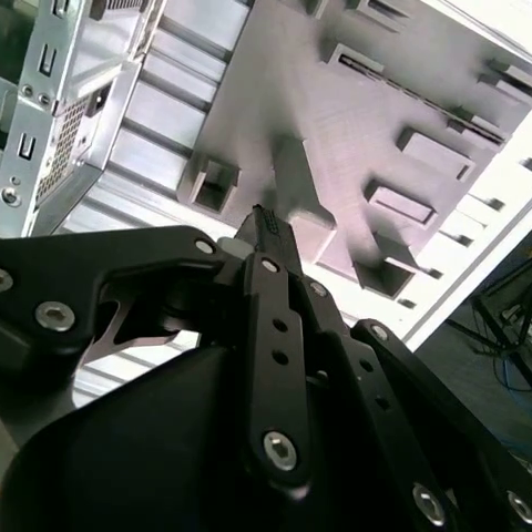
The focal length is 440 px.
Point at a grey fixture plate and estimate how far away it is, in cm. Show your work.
Pixel: (280, 91)
Endpoints: (227, 69), (475, 180)
Size in pixels = √((475 − 227)² + (180 − 69)²) = 272 px
Actual size ≈ 21.6 cm
Distance from the camera = focal length × actual size / size in pixels = 440 × 21.6 / 272 = 34.9 cm
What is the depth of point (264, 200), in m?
0.370
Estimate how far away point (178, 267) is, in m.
0.105
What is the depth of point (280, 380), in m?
0.078
